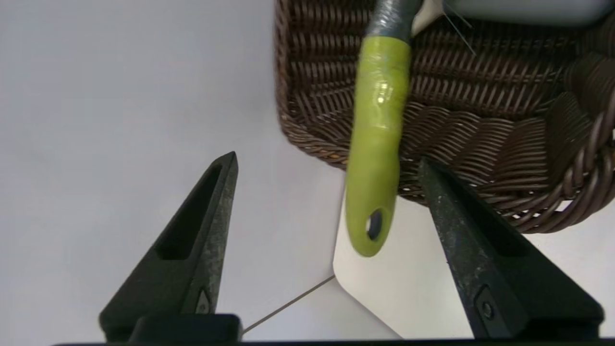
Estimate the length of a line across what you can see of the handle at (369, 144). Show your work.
Real size ≈ 2.7 cm
Opposite edges: (351, 143), (397, 148)
Size in the image = √((397 - 351)² + (148 - 143)²) = 46 px
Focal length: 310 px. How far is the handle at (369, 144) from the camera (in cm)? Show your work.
Distance = focal length × real size / size in the image = 310 × 2.7 / 46 = 18.2 cm
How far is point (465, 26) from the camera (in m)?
0.22
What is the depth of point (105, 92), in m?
0.19
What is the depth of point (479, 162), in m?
0.17
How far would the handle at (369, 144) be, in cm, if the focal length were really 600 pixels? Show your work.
Distance = focal length × real size / size in the image = 600 × 2.7 / 46 = 35.2 cm
